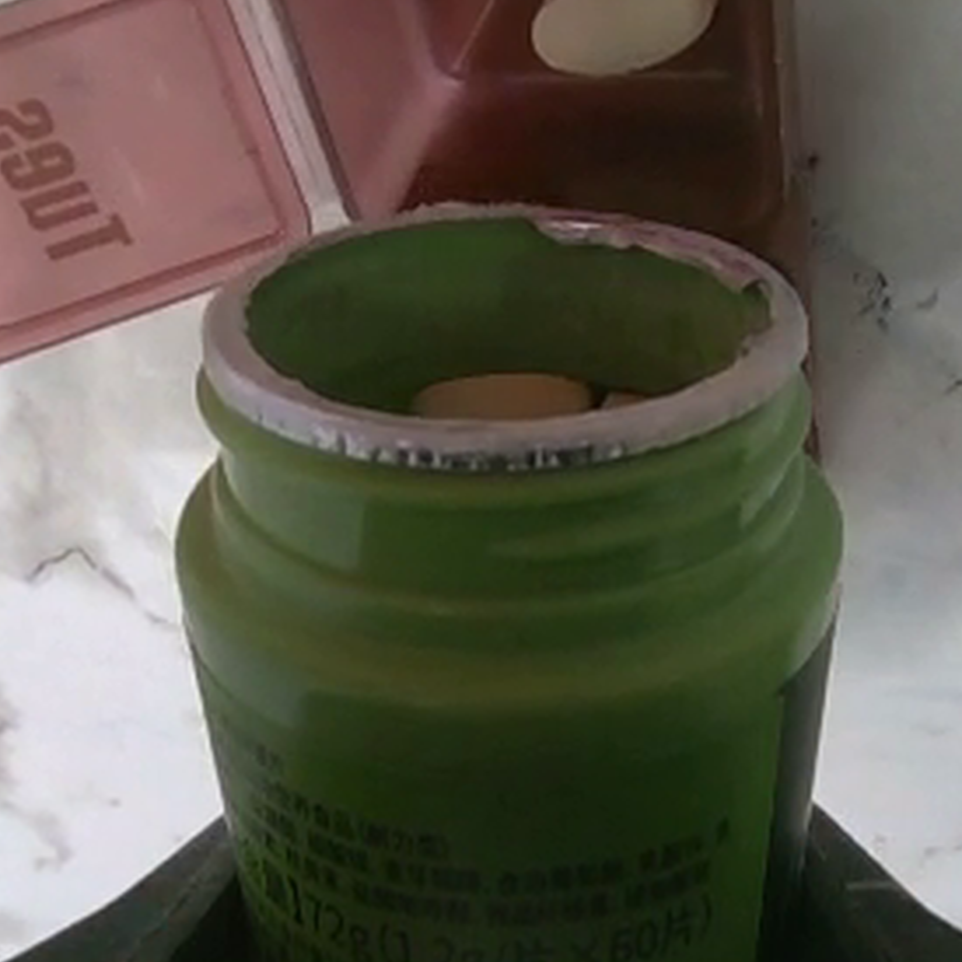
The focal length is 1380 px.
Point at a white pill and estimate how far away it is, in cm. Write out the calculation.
Position in the image: (624, 12)
Edges: (540, 10), (715, 10)
Size in the image = 715 - 540 = 175 px
Actual size: about 1.5 cm
Depth = focal length * actual size / size in the image = 1380 * 1.5 / 175 = 11.8 cm
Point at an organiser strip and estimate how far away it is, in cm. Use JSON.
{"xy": [746, 64], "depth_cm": 11.1}
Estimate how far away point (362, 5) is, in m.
0.11
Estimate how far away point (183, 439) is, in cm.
18.2
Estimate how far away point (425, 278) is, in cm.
10.9
